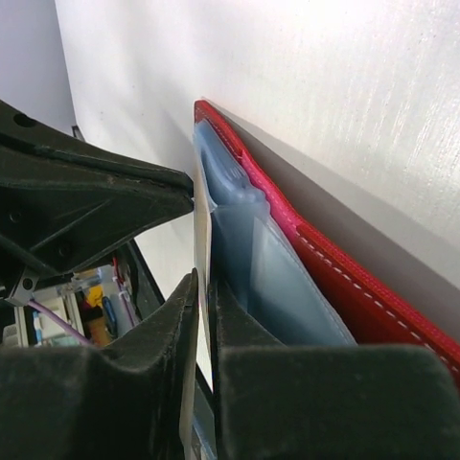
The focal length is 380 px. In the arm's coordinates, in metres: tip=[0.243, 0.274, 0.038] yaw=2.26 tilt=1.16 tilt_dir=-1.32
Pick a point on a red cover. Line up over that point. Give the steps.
Red cover: at (346, 282)
Where the gripper would land: (259, 266)
Error right in the image ≈ 0.059 m
Error up in the image ≈ 0.032 m, ignoring height (the point only appears below the landing spot because of the viewpoint)
Image right, in the arm's axes = (cos(yaw), sin(yaw)) = (cos(2.26), sin(2.26)) = (-0.636, 0.772)
Image up, in the arm's axes = (-sin(yaw), cos(yaw)) = (-0.772, -0.636)
Move = error right · image right + error up · image up = 0.059 · (-0.636, 0.772) + 0.032 · (-0.772, -0.636) = (-0.062, 0.025) m
New position = tip + move = (0.243, 0.274) + (-0.062, 0.025) = (0.181, 0.299) m
Length of the move = √((-0.062)² + 0.025²) = 0.067 m
Already lined up (within 0.02 m)? 0.067 ≥ 0.02, so no
